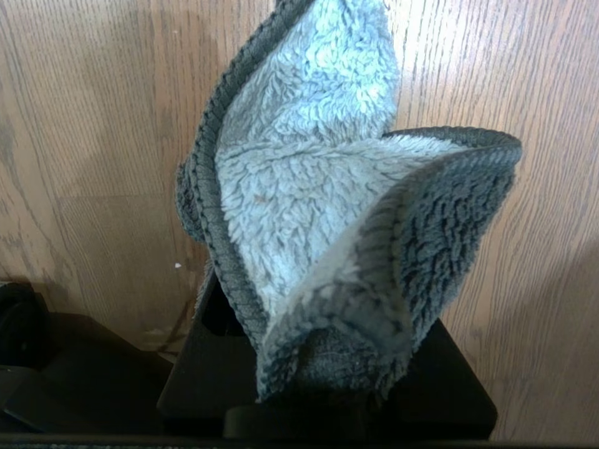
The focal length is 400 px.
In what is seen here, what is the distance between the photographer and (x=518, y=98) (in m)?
0.44

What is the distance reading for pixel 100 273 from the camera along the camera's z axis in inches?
19.25

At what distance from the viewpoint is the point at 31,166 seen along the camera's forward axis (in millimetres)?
431

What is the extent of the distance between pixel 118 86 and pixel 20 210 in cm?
19.5

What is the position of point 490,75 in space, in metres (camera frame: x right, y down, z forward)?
(0.196, -0.155, 0.429)

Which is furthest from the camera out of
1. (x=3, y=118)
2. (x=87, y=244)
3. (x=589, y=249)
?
(x=589, y=249)

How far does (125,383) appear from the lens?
0.46m

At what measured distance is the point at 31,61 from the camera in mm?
390

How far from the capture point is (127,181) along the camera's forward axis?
17.52 inches

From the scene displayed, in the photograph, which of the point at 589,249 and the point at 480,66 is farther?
the point at 589,249

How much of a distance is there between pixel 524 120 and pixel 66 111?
49.1cm

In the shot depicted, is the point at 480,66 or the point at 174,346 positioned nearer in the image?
the point at 480,66

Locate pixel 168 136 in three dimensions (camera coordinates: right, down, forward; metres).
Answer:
(-0.142, -0.096, 0.429)

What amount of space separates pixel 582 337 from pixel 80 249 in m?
0.67

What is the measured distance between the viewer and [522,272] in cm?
52.7

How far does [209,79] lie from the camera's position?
16.15 inches

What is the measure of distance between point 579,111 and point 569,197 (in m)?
0.10
